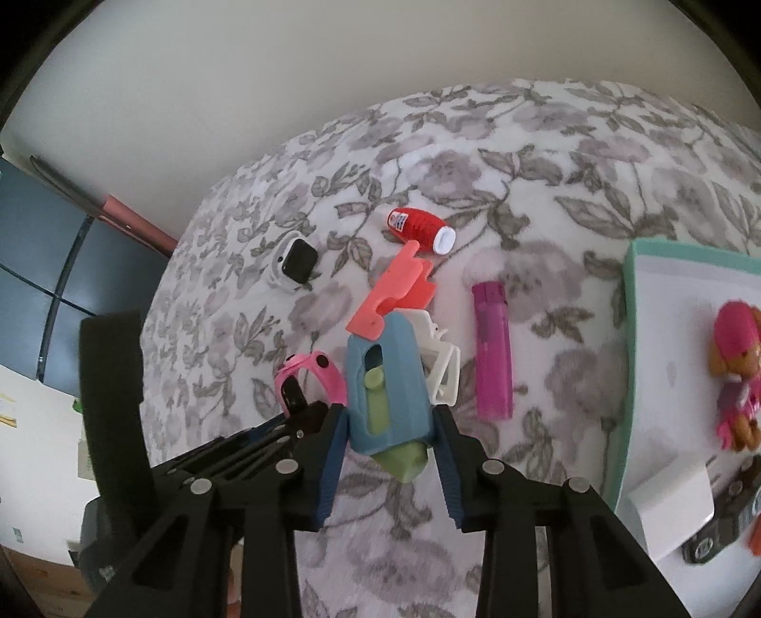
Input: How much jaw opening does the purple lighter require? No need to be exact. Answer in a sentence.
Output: I'd say 2 cm.
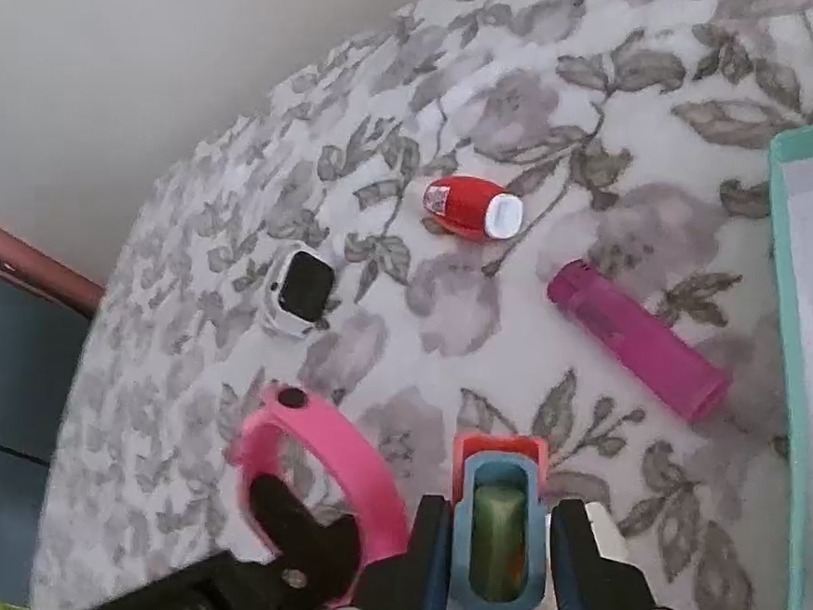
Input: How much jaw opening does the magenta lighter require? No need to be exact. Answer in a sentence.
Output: I'd say 2 cm.
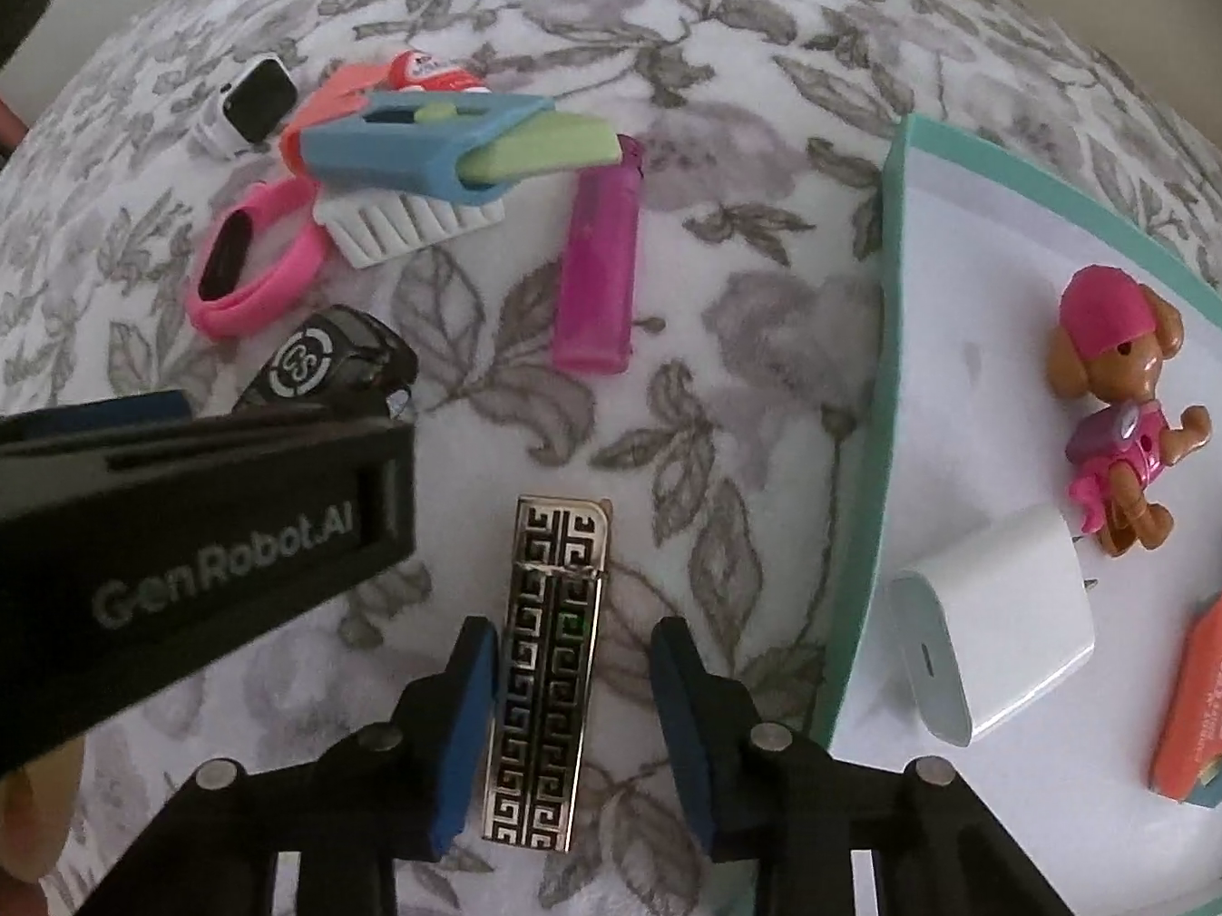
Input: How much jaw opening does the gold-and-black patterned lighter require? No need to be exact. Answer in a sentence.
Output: I'd say 2 cm.
